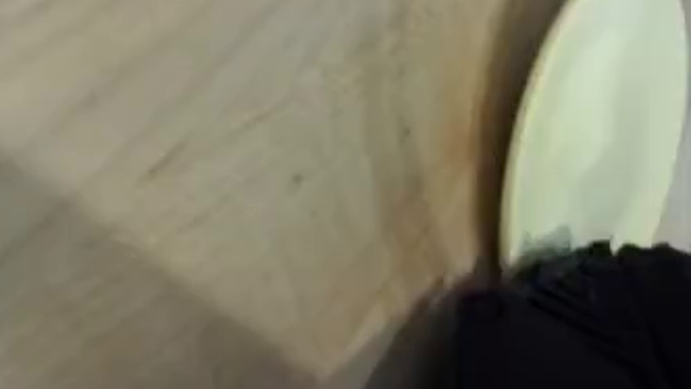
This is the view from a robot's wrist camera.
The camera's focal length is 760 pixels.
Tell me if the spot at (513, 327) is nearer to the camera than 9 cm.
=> no
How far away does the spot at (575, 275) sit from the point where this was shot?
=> 16.8 cm
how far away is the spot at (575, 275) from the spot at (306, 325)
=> 7.6 cm
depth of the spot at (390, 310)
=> 14.3 cm
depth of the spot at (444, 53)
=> 15.3 cm
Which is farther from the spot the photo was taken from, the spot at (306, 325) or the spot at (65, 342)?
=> the spot at (306, 325)
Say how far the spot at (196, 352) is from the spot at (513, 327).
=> 7.4 cm
